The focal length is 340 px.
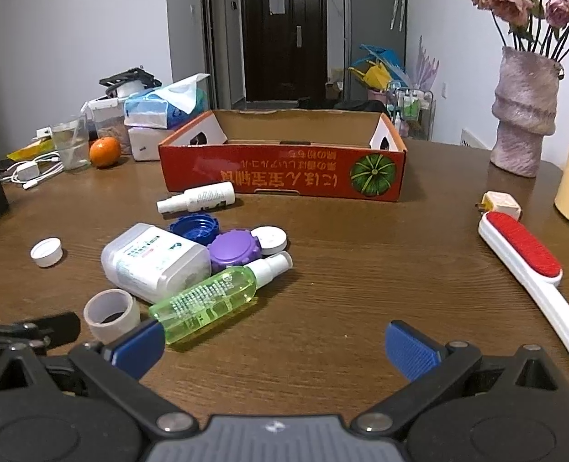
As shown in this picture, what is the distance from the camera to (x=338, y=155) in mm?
413

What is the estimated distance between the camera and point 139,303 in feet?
0.93

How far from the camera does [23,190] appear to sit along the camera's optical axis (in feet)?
1.77

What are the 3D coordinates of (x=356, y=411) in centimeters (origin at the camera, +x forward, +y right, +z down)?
(19.6, 4.8, 11.7)

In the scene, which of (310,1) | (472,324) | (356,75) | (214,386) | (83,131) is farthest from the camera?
(310,1)

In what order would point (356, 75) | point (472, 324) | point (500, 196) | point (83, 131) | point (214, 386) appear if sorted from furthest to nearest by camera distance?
point (356, 75) → point (83, 131) → point (500, 196) → point (472, 324) → point (214, 386)

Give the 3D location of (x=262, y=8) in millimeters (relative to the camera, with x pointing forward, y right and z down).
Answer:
(4005, -282, -3112)

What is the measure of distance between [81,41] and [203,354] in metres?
3.38

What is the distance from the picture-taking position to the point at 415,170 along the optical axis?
0.54 meters

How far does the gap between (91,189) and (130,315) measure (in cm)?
37.1

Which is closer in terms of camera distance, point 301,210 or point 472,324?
point 472,324

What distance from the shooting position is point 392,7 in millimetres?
2443

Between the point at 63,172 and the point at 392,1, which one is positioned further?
the point at 392,1

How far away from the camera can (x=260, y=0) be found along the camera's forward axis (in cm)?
394.2

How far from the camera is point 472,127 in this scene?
4.418ft

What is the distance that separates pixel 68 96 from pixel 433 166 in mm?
3432

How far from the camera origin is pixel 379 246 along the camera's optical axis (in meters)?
0.35

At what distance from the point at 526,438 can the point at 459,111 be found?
5.928ft

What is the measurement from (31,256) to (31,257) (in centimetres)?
3.6

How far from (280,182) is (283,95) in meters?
4.62

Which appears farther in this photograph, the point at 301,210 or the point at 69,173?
the point at 69,173

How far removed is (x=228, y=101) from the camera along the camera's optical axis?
399.8cm

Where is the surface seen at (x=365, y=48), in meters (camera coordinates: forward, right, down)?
(2.430, 0.659, -1.491)
